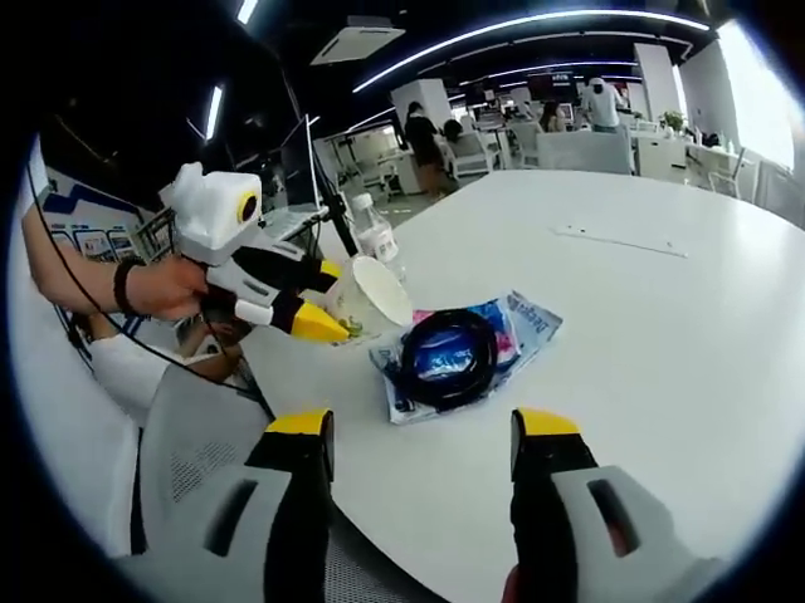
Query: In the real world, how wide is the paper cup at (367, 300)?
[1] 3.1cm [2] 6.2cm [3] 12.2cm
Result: 2
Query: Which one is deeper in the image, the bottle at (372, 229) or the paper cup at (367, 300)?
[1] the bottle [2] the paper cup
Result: 1
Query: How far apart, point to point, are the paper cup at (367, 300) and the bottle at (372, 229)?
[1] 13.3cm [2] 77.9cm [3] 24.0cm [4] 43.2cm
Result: 3
